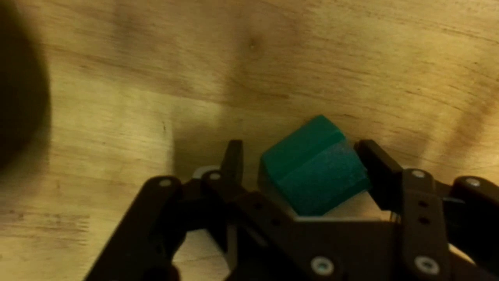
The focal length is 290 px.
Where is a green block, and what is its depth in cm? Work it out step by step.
Location: (318, 172)
Endpoints: (286, 137), (334, 207)
Size in the image = √((334 - 286)² + (207 - 137)²) = 85 px
Physical size ≈ 4.4 cm
Distance = focal length × physical size / size in the image = 290 × 4.4 / 85 = 15.0 cm
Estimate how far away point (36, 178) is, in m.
0.162
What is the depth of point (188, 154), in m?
0.164
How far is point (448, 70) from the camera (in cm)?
15.9
